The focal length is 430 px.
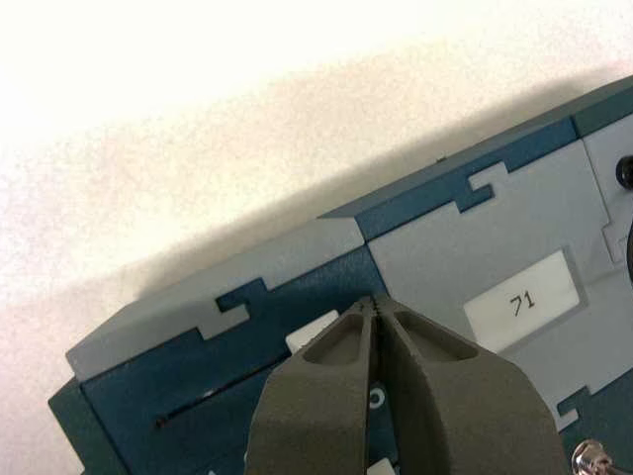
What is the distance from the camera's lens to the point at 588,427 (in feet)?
0.555

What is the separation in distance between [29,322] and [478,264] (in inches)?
8.04

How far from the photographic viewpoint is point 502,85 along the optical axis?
0.820ft

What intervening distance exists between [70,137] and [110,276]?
6.8cm

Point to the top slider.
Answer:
(311, 333)

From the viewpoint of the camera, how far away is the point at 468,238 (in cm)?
15.7

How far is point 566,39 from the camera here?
257mm

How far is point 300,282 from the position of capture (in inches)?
5.71

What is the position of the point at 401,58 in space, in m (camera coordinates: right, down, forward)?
(0.048, -0.100, 0.238)

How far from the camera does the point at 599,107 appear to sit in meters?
0.167

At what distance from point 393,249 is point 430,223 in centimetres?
1.7

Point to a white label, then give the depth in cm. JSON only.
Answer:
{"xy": [522, 302], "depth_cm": 16.2}

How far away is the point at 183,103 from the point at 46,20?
6.9cm

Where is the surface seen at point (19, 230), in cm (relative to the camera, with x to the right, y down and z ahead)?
(-13.7, -0.3, 20.7)

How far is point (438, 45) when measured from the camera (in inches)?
9.52

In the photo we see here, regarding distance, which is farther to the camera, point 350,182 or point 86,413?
point 350,182

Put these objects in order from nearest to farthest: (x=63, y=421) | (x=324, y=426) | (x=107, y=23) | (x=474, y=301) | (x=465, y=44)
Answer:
(x=324, y=426) < (x=63, y=421) < (x=474, y=301) < (x=107, y=23) < (x=465, y=44)

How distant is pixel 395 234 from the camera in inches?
5.94
